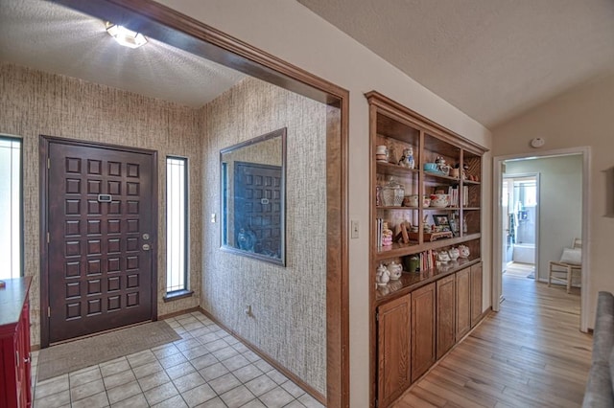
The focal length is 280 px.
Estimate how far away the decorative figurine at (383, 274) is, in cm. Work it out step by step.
Edges: (382, 263), (382, 285)
True size ≈ 17.7 cm
Apparent size = 285 − 263 = 22 px
Distance from the camera = focal length × true size ÷ apparent size = 280 × 17.7 ÷ 22 = 225.3 cm
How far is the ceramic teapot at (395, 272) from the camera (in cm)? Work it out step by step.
Edges: (394, 261), (394, 280)
True size ≈ 16.6 cm
Apparent size = 280 − 261 = 19 px
Distance from the camera = focal length × true size ÷ apparent size = 280 × 16.6 ÷ 19 = 244.6 cm
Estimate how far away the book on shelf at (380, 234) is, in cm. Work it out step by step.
Edges: (379, 218), (379, 250)
True size ≈ 25.1 cm
Apparent size = 250 − 218 = 32 px
Distance from the camera = focal length × true size ÷ apparent size = 280 × 25.1 ÷ 32 = 219.6 cm
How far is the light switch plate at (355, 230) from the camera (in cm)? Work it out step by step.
Edges: (354, 219), (354, 239)
True size ≈ 12.0 cm
Apparent size = 239 − 219 = 20 px
Distance from the camera = focal length × true size ÷ apparent size = 280 × 12.0 ÷ 20 = 168.0 cm
